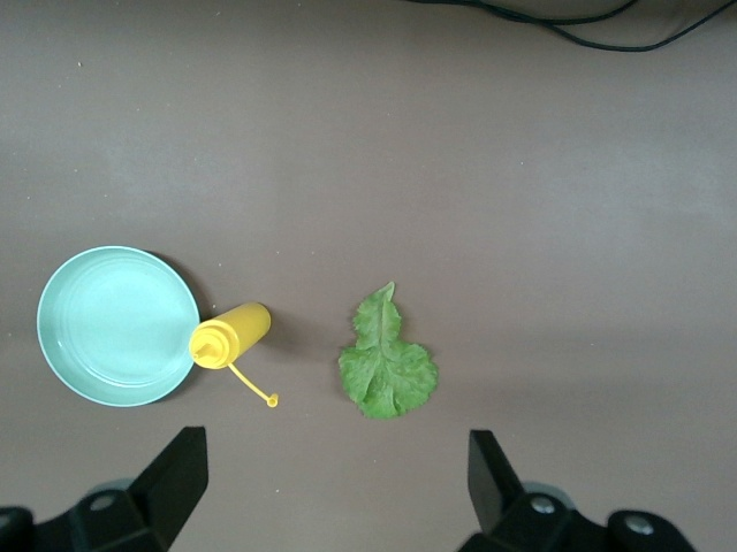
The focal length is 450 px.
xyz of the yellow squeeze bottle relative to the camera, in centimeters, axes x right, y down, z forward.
(-13.2, 5.4, 41.9)
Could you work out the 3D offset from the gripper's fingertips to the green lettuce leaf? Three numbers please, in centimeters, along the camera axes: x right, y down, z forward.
(3.1, 5.3, 38.9)
